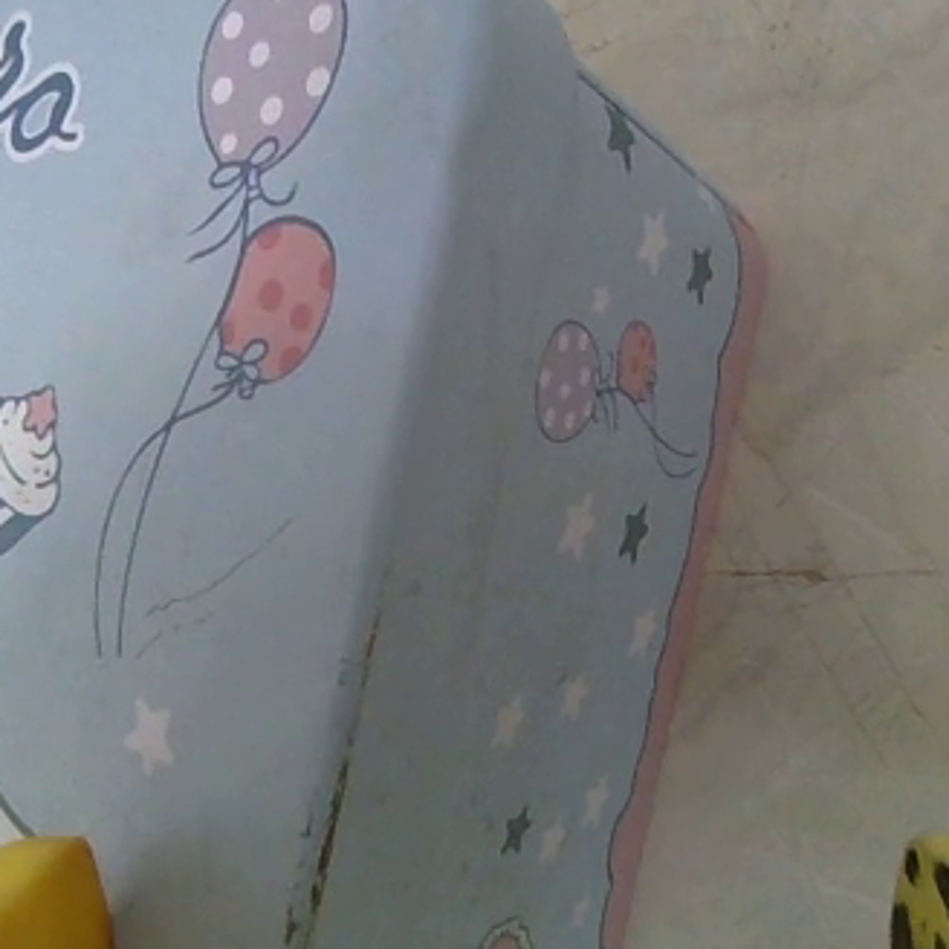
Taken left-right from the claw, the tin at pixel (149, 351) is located 2.9 cm left.
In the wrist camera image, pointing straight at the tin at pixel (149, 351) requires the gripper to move up.
